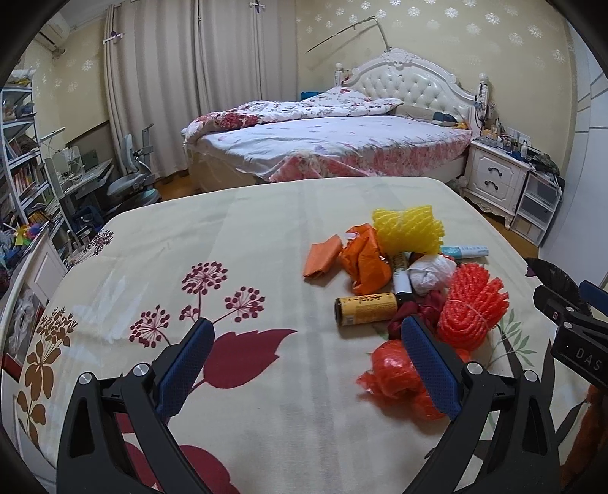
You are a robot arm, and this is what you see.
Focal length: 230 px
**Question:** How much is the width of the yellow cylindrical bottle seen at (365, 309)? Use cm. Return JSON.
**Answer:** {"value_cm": 2.4}

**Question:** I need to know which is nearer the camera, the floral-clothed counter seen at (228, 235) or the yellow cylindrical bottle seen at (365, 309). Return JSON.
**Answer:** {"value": "yellow cylindrical bottle"}

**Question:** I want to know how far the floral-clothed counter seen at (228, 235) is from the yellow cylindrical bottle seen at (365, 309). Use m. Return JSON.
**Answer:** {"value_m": 0.212}

